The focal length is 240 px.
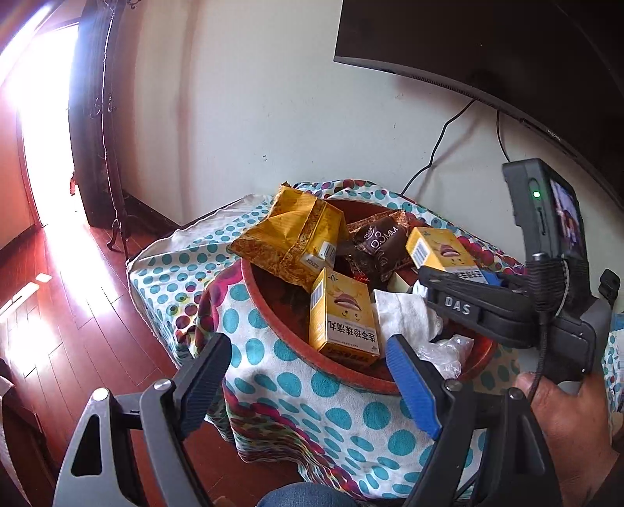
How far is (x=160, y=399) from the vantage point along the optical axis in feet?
0.21

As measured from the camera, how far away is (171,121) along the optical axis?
33.47 inches

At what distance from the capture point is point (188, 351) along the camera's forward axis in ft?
1.21

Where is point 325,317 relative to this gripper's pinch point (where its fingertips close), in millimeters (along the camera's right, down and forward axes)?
(13, 3, 52)

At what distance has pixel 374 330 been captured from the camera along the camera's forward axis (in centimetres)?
19.7

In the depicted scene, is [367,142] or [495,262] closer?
[495,262]

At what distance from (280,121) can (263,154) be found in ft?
0.43

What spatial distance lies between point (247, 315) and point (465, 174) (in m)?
0.54

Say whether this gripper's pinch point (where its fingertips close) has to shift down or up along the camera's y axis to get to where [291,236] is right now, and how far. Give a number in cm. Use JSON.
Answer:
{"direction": "up", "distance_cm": 6.9}

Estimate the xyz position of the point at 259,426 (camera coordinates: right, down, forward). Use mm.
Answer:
(-67, 214, 270)

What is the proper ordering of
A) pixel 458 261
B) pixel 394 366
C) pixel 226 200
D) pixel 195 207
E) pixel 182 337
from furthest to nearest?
pixel 195 207 > pixel 226 200 > pixel 182 337 > pixel 458 261 > pixel 394 366

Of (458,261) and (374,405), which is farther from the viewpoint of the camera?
(458,261)

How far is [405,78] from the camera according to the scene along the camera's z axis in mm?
385

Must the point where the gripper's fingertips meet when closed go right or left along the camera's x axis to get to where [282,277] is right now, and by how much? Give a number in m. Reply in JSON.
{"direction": "left", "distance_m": 0.025}

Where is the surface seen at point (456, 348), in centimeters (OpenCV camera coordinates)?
(13.1, 7.0, 17.4)

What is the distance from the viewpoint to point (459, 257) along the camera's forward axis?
203mm

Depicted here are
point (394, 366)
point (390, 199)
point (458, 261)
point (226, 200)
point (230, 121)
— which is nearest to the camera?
point (394, 366)

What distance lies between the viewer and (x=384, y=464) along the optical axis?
0.16 metres

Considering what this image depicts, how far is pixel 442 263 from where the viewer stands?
192 mm

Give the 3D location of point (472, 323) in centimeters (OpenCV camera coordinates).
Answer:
(9.3, 3.1, 11.1)

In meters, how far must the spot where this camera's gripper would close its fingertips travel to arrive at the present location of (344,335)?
0.06

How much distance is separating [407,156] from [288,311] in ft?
1.56

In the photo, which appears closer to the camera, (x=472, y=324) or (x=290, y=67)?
(x=472, y=324)

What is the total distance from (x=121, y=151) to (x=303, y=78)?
68.55 inches

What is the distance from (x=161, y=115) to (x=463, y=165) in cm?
131.0

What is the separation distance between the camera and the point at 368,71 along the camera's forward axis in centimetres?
41.8

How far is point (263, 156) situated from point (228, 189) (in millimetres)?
235
